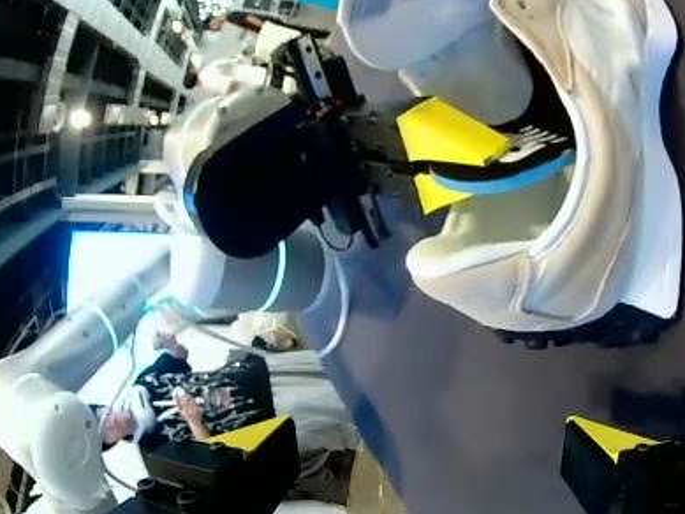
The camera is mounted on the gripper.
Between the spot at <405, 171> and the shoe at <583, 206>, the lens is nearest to the shoe at <583, 206>.
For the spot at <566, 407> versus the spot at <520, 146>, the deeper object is the spot at <566, 407>.
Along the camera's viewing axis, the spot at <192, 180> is 17.7 centimetres out.
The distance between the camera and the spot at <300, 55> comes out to 16.7 centimetres.
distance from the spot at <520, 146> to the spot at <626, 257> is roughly 6.3 centimetres
